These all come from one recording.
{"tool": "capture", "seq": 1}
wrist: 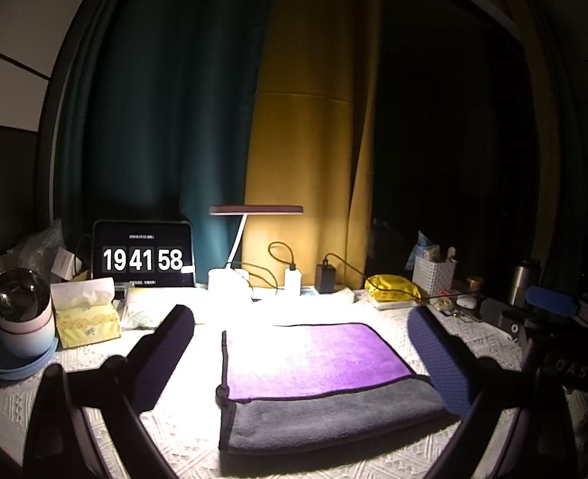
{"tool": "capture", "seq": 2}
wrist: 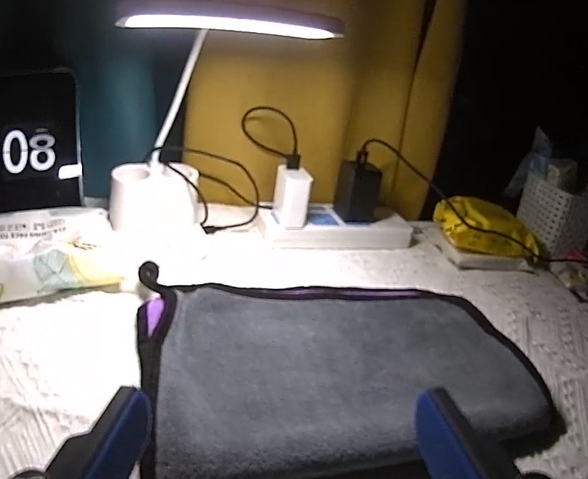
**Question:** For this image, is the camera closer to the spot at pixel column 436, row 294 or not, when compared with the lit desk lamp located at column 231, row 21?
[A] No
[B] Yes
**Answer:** A

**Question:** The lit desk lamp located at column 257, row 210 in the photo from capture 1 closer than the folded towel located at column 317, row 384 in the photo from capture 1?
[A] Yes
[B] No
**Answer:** B

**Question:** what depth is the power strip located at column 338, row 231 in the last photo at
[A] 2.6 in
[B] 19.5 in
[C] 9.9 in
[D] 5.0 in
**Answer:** B

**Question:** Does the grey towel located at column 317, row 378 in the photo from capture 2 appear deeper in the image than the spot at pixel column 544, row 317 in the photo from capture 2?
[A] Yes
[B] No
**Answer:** B

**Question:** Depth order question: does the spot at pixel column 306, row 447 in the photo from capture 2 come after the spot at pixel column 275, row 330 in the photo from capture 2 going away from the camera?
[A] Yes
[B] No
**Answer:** B

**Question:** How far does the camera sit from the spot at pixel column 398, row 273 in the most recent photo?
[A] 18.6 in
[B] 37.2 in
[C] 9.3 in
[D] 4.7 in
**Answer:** A

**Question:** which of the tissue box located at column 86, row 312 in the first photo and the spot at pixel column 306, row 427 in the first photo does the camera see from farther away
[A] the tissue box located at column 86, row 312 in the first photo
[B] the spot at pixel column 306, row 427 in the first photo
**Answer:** A

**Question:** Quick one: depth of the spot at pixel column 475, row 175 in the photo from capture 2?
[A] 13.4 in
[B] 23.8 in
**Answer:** B

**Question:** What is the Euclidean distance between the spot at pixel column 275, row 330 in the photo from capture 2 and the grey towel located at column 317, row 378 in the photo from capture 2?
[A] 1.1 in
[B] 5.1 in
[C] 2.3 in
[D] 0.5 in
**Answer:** C

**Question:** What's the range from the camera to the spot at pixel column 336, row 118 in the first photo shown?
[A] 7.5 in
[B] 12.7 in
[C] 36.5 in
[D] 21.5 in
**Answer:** D

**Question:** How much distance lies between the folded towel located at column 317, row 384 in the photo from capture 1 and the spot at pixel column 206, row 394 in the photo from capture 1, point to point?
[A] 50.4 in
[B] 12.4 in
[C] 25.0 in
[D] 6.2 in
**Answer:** D

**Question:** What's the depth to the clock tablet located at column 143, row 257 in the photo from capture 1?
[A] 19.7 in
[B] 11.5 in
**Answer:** A

